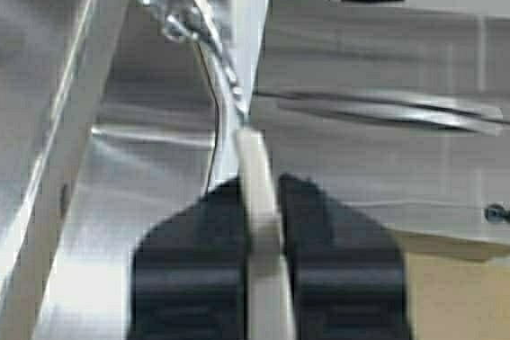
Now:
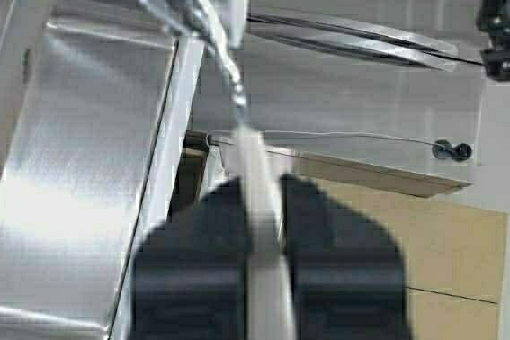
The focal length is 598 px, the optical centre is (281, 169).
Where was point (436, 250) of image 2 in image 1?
[498, 318]
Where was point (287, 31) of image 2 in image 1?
[328, 105]
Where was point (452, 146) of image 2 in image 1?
[505, 210]
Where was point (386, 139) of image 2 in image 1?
[435, 206]
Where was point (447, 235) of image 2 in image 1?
[509, 301]
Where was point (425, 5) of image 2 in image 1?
[464, 70]
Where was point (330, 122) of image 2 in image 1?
[377, 192]
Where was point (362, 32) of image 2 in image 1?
[402, 101]
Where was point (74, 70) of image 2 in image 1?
[119, 170]
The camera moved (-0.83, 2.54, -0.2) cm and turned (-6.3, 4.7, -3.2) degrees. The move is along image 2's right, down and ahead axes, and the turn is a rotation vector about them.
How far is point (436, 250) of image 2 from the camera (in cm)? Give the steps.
In image 1: (498, 318)
Lens distortion: small
Corrected for the turn = (498, 318) rotated by (6.3, -4.7, 3.2) degrees = (434, 257)
Disparity in y = 257 - 250 = 7 px, too small to triangulate
Depth ≈ 204.4 cm
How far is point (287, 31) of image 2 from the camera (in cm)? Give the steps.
In image 1: (328, 105)
Lens distortion: small
Corrected for the turn = (328, 105) rotated by (6.3, -4.7, 3.2) degrees = (285, 39)
Disparity in y = 39 - 31 = 8 px, too small to triangulate
Depth ≈ 184.0 cm
